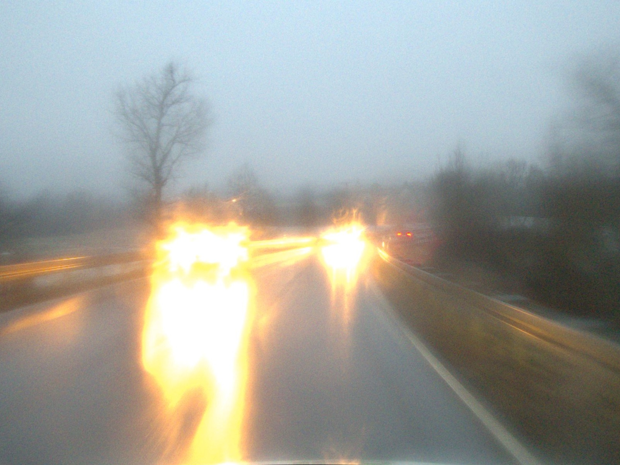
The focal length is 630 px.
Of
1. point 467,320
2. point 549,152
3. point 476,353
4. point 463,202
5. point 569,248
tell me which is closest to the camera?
point 476,353

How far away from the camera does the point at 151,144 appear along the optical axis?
213 feet

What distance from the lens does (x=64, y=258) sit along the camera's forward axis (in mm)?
14411

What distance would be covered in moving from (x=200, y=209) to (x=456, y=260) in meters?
24.8

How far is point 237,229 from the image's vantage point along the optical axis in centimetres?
2151

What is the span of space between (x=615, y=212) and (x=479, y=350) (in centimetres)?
545

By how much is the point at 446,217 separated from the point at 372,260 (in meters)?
14.5

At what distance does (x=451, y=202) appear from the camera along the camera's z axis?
38.2 m

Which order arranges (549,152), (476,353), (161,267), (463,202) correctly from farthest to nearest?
1. (463,202)
2. (161,267)
3. (549,152)
4. (476,353)

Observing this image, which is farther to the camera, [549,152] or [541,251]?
[541,251]

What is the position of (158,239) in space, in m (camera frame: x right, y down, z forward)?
(-15.90, 0.73, 65.55)

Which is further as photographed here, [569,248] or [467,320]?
[569,248]

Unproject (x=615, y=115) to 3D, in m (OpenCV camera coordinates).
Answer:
(5.77, -2.10, 11.79)

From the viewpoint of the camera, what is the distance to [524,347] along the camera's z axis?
7.72 m

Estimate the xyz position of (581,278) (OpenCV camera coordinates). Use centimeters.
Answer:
(644, 103, 1486)

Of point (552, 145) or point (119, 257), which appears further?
point (119, 257)

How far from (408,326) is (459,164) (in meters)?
29.7

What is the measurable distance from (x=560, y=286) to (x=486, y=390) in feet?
27.9

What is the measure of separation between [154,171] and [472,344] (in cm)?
5985

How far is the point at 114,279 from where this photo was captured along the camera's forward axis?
18346 mm

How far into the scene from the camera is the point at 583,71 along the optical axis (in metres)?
11.3

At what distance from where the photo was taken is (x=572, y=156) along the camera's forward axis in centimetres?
1493

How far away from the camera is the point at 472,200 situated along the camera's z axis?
3695 cm
